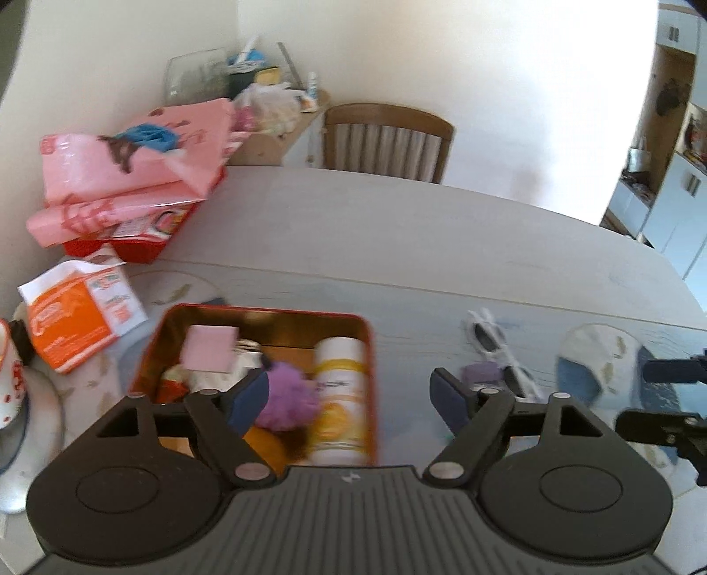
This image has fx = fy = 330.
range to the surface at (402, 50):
901 mm.
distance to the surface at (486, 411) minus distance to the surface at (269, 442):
-119 mm.
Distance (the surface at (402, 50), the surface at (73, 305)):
1168 mm.
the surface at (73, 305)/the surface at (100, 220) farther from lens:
The surface at (100, 220).
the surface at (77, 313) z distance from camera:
247 mm.
